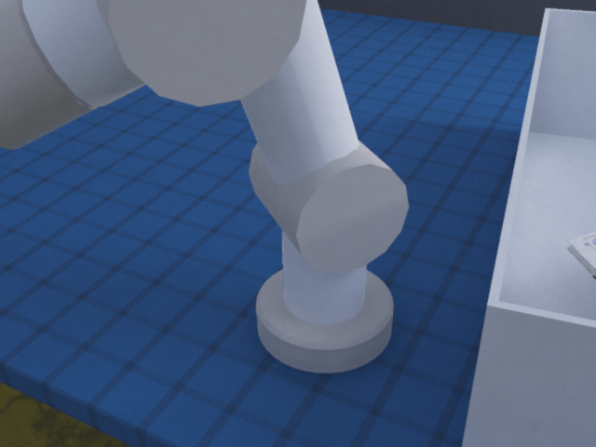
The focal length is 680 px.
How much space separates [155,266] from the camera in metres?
0.703

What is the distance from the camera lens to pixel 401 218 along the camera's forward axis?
52.0 cm

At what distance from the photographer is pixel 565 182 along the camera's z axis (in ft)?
2.708

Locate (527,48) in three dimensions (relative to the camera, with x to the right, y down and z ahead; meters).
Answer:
(0.412, -0.314, 1.222)

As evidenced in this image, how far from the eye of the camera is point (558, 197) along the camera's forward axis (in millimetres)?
796

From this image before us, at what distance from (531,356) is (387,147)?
0.550m

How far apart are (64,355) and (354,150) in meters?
0.318

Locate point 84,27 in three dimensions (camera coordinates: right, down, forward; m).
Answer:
(-0.101, -0.092, 0.317)

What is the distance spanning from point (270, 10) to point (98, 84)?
93 mm

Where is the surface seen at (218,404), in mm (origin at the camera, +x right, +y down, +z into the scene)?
(-65, 147, 548)

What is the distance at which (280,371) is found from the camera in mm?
578

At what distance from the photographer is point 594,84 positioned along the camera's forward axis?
0.878 m

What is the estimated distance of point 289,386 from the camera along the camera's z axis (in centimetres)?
56.4

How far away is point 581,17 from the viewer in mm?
840

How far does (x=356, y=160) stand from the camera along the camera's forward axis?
484mm
